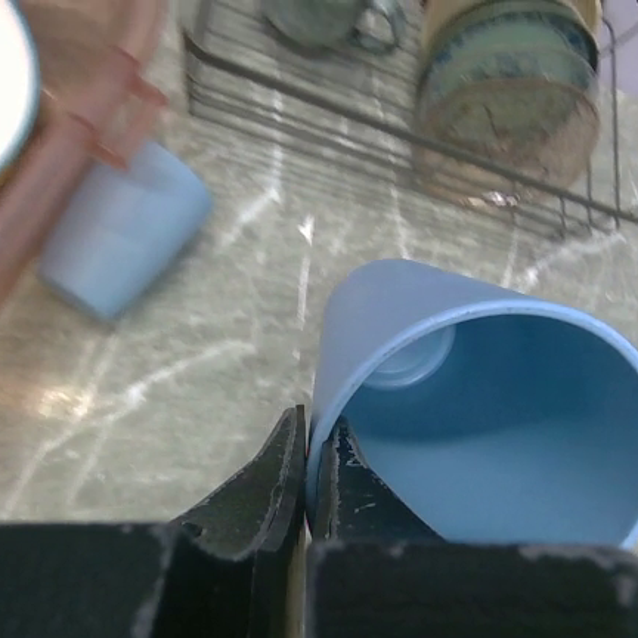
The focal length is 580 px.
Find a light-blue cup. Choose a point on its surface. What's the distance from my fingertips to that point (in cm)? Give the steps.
Where the fingertips would meet: pixel (322, 427), depth ≈ 14.9 cm
Light-blue cup: pixel (126, 225), depth ≈ 34.9 cm
Forward = object depth − fingertip depth = 34.9 − 14.9 = 20.0 cm
Right of the fingertips ≈ -12.7 cm
Down from the fingertips ≈ -9.8 cm
Straight-line distance = √(forward² + right² + down²) = √(20.0² + (-12.7)² + (-9.8)²) = 25.6 cm
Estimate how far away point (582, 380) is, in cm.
16.4
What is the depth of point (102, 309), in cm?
35.6
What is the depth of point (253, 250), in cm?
45.3
